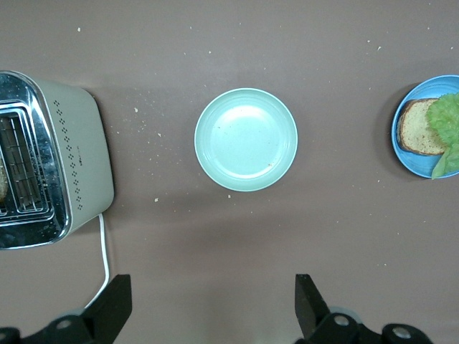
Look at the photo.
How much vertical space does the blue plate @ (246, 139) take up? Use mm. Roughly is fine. 21 mm
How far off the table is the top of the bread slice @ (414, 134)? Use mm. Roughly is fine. 28 mm
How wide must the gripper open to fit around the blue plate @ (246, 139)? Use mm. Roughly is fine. 197 mm
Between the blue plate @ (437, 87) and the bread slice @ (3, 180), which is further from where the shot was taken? the blue plate
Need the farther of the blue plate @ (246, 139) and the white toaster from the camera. the blue plate
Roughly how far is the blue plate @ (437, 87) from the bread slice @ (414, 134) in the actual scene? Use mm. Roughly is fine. 102 mm
